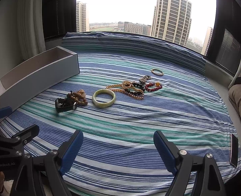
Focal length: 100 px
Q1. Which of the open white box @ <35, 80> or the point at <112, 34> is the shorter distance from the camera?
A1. the open white box @ <35, 80>

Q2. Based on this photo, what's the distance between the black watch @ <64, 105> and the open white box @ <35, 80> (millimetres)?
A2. 177 mm

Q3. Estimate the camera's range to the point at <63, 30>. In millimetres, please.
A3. 728 mm

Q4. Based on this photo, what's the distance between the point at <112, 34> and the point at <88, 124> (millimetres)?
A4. 657 mm

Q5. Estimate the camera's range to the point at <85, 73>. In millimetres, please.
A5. 449 mm

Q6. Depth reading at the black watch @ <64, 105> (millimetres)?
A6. 288 mm

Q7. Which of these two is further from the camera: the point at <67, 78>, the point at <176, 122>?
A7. the point at <67, 78>

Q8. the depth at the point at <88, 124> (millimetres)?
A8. 260 mm

